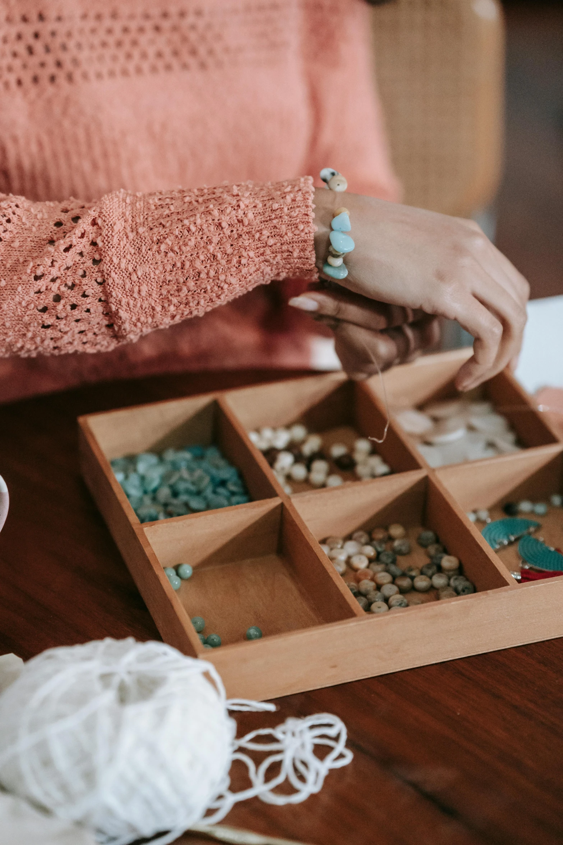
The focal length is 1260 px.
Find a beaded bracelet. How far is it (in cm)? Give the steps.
Location: (337, 228)
Edges: (335, 170), (339, 278)
Span in the image = √((339 - 335)² + (278 - 170)²) = 108 px
True span ≈ 5.3 cm
Distance = focal length × true span / span in the image = 1260 × 5.3 / 108 = 61.8 cm
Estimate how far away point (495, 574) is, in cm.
58.9
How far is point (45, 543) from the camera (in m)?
0.63
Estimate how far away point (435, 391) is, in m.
0.76
